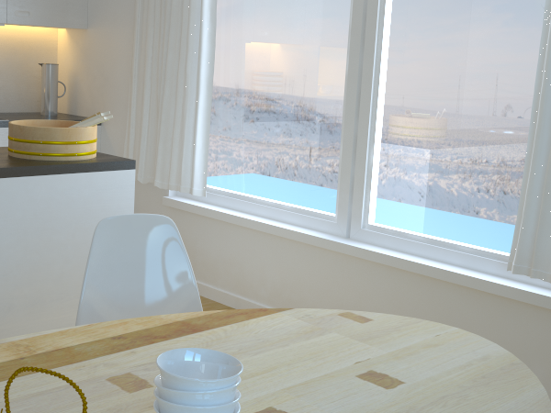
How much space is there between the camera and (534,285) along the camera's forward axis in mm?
3426

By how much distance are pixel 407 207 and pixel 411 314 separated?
1.62 ft

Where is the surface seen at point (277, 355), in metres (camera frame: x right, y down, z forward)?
(0.00, 0.35, 1.91)

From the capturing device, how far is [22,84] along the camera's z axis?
5596mm

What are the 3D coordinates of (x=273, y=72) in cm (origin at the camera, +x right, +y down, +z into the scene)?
(-1, -73, 441)

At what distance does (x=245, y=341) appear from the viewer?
1990mm

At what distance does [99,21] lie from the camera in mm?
5347

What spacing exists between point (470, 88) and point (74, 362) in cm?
238

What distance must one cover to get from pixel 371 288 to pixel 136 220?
1.68 metres

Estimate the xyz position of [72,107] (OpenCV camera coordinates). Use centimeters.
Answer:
(-144, -70, 567)

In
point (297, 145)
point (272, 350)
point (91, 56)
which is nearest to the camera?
point (272, 350)

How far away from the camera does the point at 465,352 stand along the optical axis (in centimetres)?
203

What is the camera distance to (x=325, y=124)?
164 inches

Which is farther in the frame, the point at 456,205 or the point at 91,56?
the point at 91,56

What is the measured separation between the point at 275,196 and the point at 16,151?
159cm

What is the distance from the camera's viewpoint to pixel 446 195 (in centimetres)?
372

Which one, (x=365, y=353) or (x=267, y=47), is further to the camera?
(x=267, y=47)

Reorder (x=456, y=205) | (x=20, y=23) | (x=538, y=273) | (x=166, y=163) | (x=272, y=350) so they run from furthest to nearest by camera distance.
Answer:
(x=20, y=23)
(x=166, y=163)
(x=456, y=205)
(x=538, y=273)
(x=272, y=350)

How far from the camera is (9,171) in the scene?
3051 mm

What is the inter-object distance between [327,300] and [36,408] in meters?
2.71

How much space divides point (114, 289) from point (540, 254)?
5.47ft

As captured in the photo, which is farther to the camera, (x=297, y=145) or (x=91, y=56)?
(x=91, y=56)

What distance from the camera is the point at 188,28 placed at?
4.57 meters
